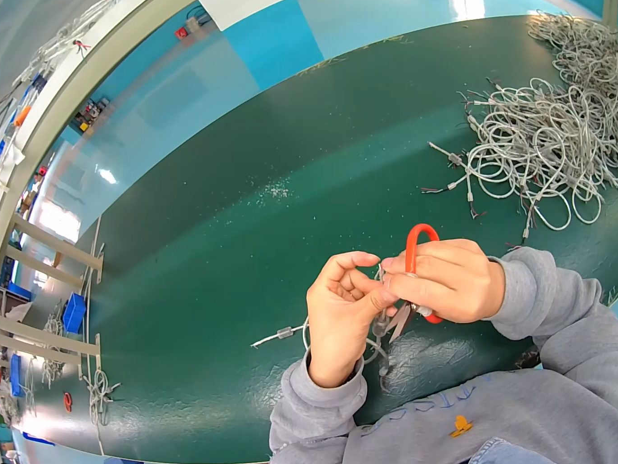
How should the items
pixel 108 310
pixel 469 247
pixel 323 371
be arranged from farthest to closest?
pixel 108 310 → pixel 323 371 → pixel 469 247

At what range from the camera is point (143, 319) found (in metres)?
0.607

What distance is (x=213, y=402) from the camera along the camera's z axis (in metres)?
0.452

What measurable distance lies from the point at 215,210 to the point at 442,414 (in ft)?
2.078

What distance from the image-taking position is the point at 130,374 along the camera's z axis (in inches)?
21.71

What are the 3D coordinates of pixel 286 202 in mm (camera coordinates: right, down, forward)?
(-47, -62, 585)

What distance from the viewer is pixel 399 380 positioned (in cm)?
35.5

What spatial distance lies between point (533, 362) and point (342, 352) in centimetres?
32.8

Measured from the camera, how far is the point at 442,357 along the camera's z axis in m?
0.344

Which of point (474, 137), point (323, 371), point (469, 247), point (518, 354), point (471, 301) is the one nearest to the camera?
point (471, 301)

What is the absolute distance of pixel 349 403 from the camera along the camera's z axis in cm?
25.8

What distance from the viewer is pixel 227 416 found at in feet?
1.408

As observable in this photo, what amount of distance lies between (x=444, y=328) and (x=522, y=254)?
0.184 m

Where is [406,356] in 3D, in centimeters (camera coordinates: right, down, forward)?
(14.6, 18.5, 36.6)

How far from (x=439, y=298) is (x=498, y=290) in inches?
3.07

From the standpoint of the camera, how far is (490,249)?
38.1 centimetres

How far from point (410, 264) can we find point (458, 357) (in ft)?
0.812

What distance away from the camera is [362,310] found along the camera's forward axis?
23.1cm

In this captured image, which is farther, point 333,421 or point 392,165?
point 392,165

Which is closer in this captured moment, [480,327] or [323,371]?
[323,371]

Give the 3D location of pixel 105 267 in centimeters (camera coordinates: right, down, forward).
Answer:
(-74.0, 11.0, 79.7)

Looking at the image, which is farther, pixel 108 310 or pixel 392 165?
pixel 108 310

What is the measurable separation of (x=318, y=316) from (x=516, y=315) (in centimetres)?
20.1
